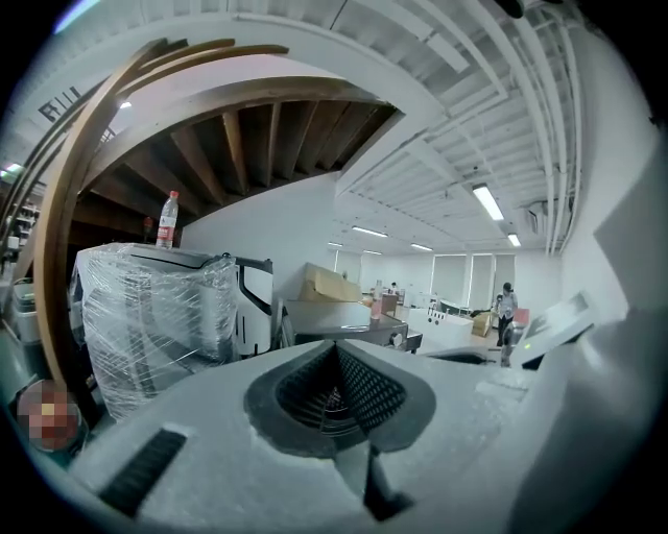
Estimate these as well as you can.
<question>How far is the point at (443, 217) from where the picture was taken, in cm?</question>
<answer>322.5 cm.</answer>
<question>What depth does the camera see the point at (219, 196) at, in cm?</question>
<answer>133.0 cm.</answer>
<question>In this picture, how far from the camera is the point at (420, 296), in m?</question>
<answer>6.059 m.</answer>
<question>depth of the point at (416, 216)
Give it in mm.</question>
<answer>3514 mm.</answer>
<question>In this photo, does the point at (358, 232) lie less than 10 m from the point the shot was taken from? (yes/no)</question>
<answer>Yes.</answer>
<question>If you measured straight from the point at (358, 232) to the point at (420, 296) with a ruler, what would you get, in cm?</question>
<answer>391.1 cm.</answer>
